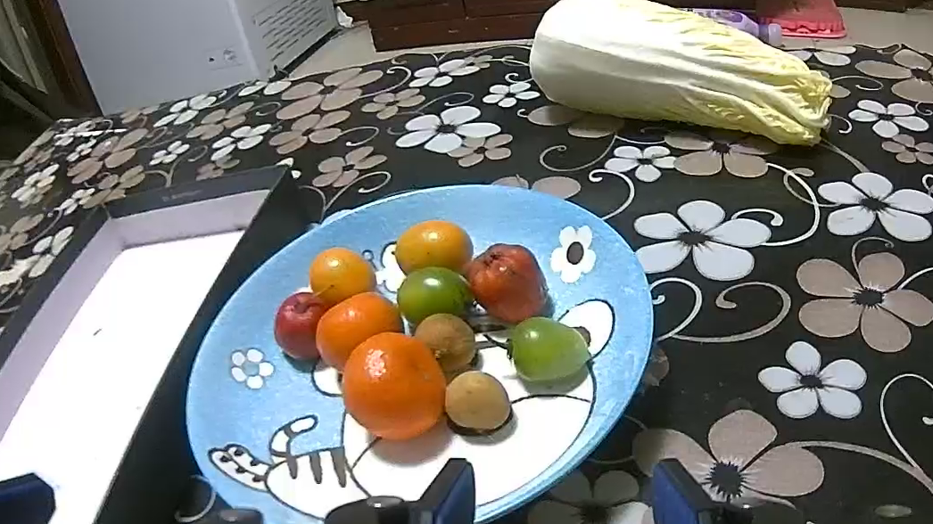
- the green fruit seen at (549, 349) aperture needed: 3 cm
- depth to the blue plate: 27 cm
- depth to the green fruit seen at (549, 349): 26 cm
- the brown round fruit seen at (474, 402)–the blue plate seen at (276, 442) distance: 10 cm
